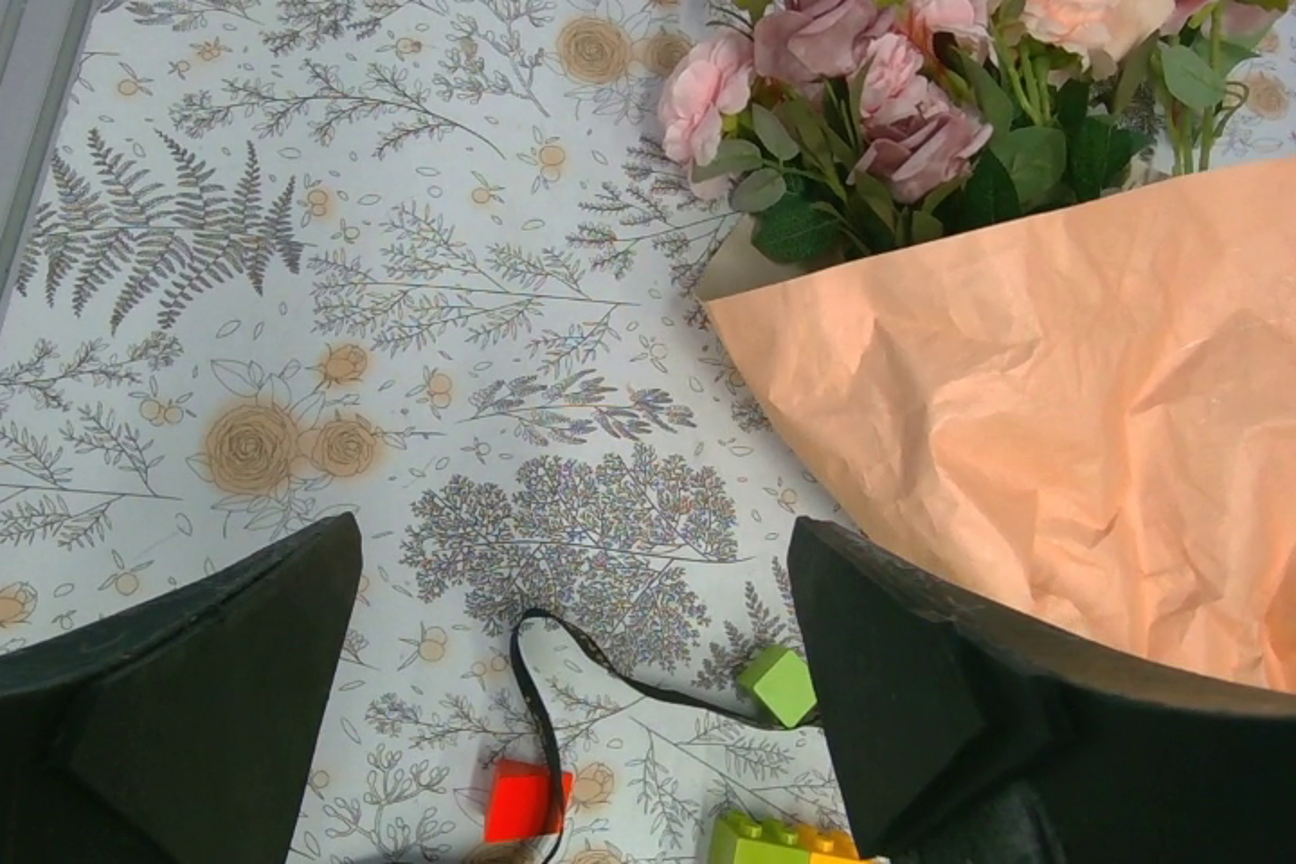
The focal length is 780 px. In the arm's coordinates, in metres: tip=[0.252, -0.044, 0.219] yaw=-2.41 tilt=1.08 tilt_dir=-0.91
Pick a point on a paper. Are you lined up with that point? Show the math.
Paper: pixel (1048, 386)
Going straight down, the gripper lands at: (519, 573)
Gap right in the picture ≈ 0.202 m
Gap up in the picture ≈ 0.071 m
Picture right, in the arm's axes = (cos(yaw), sin(yaw)) = (cos(-2.41), sin(-2.41)) = (-0.744, -0.668)
Picture up, in the arm's axes = (-sin(yaw), cos(yaw)) = (0.668, -0.744)
Move = gap right * picture right + gap up * picture up = 0.202 * (-0.744, -0.668) + 0.071 * (0.668, -0.744) = (-0.103, -0.188) m
New position = tip + move = (0.252, -0.044) + (-0.103, -0.188) = (0.149, -0.232) m
Distance to move = sqrt((-0.103)^2 + (-0.188)^2) = 0.214 m
Lined up (within 0.02 m)? 0.214 >= 0.02, so no
